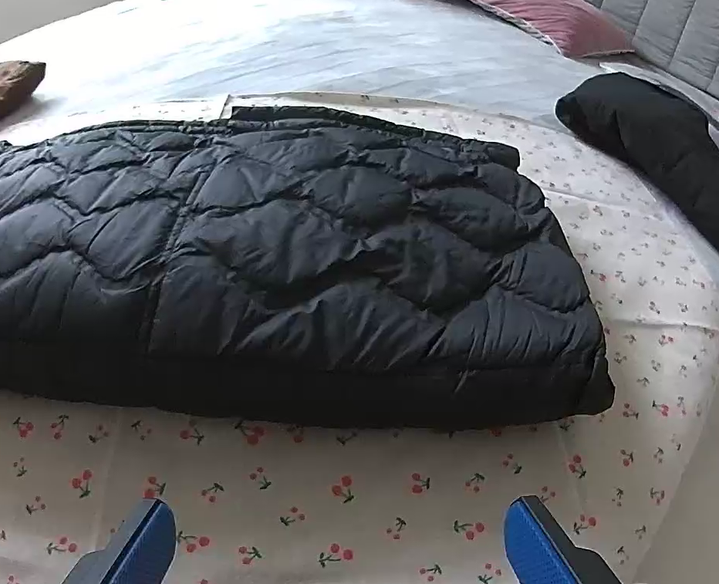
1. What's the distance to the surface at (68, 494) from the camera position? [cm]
22.2 centimeters.
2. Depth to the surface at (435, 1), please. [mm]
1300 millimeters or so.
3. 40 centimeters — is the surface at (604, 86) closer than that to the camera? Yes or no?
No.
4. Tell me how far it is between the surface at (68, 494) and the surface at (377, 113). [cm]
Just about 55.1 centimeters.
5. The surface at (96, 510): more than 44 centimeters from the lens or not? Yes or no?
No.
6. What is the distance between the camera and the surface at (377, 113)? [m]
It's 0.598 meters away.
